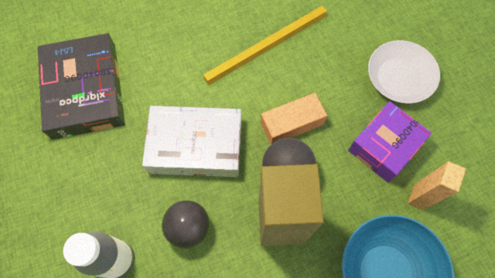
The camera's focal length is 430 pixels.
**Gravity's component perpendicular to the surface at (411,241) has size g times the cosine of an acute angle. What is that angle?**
47 deg

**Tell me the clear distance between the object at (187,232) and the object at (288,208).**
6 cm

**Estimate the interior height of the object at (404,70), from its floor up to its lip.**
2 cm

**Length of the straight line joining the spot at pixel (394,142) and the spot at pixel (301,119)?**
12 cm

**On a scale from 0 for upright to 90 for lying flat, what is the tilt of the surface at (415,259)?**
51 deg

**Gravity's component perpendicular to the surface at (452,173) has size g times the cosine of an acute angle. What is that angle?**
0 deg

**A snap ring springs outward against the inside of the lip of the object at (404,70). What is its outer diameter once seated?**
9 cm

